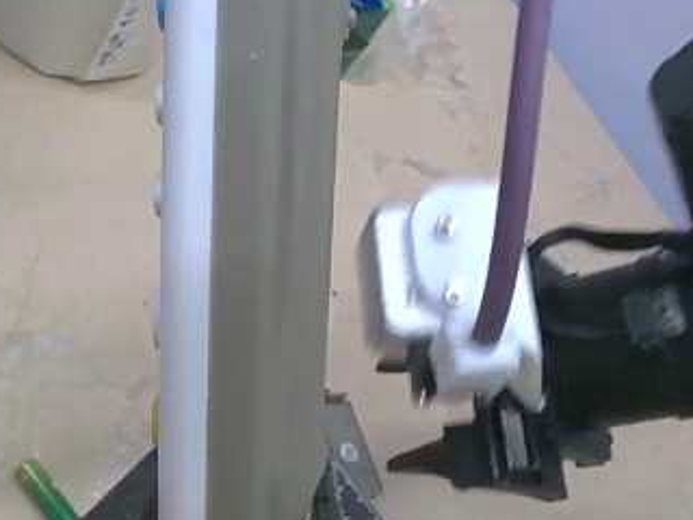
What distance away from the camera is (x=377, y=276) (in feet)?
0.81

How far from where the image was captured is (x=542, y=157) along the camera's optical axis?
2.480 feet

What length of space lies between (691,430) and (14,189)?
0.50 metres

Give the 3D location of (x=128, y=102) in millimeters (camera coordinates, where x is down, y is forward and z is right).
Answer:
(-96, 520, -134)

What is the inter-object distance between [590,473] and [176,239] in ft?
1.64

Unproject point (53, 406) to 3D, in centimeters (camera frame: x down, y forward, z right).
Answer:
(6.7, 37.5, -13.4)

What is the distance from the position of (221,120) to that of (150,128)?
43.9cm

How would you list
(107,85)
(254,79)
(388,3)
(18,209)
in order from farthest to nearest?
(388,3), (107,85), (18,209), (254,79)

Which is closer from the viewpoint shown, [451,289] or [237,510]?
[237,510]

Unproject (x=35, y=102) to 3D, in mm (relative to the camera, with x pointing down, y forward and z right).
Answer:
(-89, 480, -178)

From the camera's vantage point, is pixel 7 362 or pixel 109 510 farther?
pixel 7 362

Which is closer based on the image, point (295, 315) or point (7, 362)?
point (295, 315)

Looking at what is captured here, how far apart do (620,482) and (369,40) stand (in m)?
0.36

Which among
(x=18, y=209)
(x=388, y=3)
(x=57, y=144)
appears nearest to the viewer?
(x=18, y=209)

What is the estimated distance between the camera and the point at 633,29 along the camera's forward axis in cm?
87.4

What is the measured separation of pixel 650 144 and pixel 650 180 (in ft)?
0.12

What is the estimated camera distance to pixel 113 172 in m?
0.48

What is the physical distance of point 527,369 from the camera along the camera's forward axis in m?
0.28

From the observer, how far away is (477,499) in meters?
0.48

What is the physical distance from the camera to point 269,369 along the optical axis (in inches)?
3.92

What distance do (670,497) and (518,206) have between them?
1.380 ft

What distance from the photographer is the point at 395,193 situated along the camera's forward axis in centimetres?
61.1

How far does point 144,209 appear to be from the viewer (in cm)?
47.6
